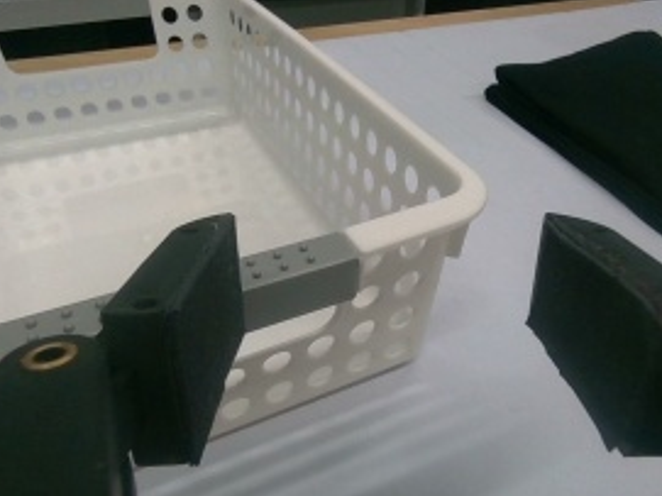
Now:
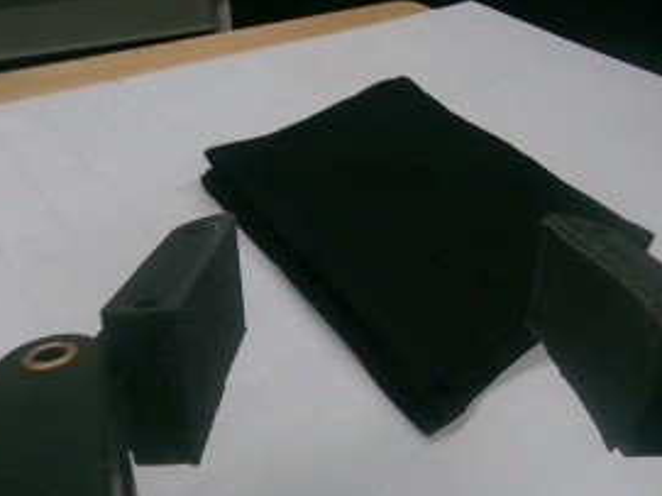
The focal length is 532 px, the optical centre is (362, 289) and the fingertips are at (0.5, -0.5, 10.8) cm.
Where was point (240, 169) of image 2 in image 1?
[524, 80]
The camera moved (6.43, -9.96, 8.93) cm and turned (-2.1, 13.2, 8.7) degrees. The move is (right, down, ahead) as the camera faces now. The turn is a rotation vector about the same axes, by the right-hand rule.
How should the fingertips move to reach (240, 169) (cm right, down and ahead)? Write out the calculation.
In image 1: (524, 80)
Lens distortion: small
Corrected for the turn = (524, 80) rotated by (2.1, -13.2, -8.7) degrees = (365, 52)
Shift in x = 365 − 240 = 125 px
Pixels from centre = 365 − 362 = 3 px
Depth = (focal length × move right − pixels from centre × move ahead) ÷ shift = (532 × 6.43 − 3 × 8.93) ÷ 125 = (3420.76 − 26.79) ÷ 125 = 3393.97 ÷ 125 = 27.2 cm
Right of the camera = (x − centre x) × depth ÷ focal length = (240 − 362) × 27.2 ÷ 532 = -6.2 cm
Down from the camera = (y − centre y) × depth ÷ focal length = (169 − 289) × 27.2 ÷ 532 = -6.1 cm
From the fingertips = (right, down, depth) − fingertips = (-6.2, -6.1, 27.2) − (0.5, -0.5, 10.8) = (-6.7, -5.6, 16.4) cm
Between the fingers? no
